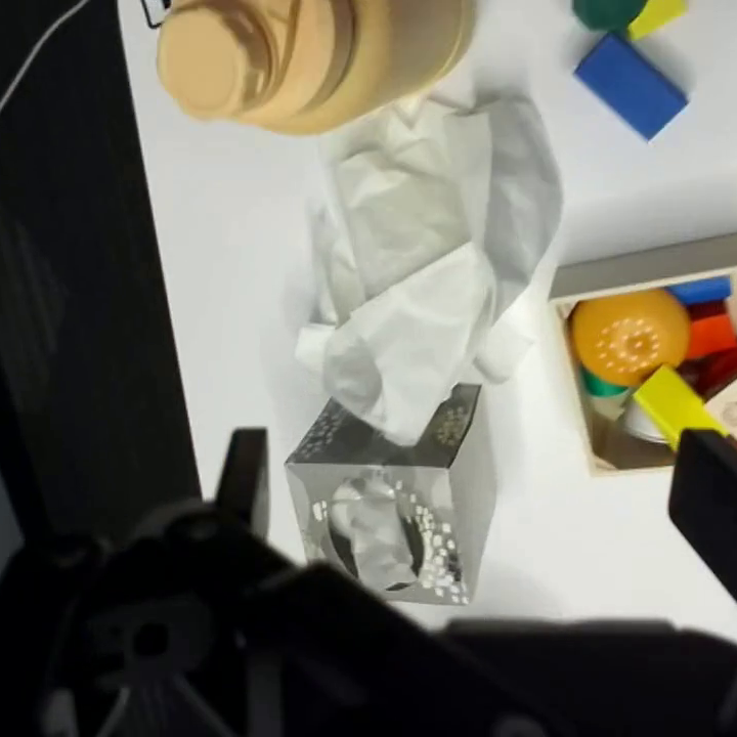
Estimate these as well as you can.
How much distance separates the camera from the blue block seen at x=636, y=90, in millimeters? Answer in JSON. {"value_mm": 436}
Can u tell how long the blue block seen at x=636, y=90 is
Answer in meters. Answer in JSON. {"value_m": 0.061}
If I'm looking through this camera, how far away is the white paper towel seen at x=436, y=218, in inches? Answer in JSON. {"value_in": 19.0}
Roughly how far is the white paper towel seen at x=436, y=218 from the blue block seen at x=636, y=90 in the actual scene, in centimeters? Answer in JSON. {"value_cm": 13.5}
